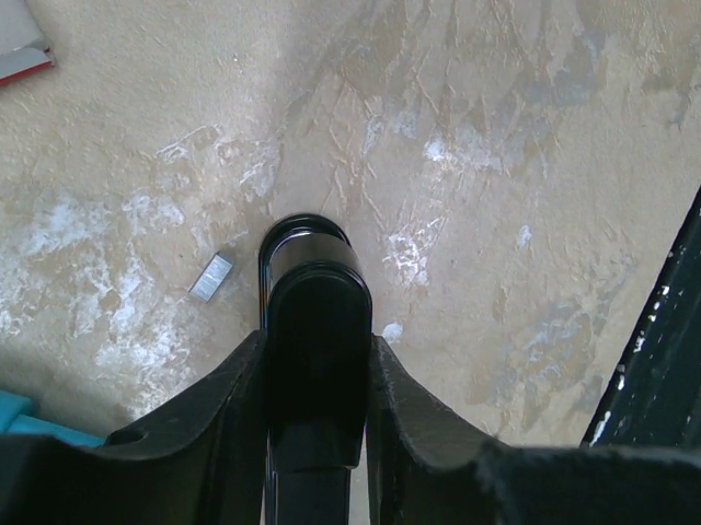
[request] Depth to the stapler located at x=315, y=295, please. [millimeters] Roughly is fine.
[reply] 119
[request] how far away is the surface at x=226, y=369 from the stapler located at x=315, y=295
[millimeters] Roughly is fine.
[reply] 28
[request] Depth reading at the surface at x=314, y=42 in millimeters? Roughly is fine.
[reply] 180
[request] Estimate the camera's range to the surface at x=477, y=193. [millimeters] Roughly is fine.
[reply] 197
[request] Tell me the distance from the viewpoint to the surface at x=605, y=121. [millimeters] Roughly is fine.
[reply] 205
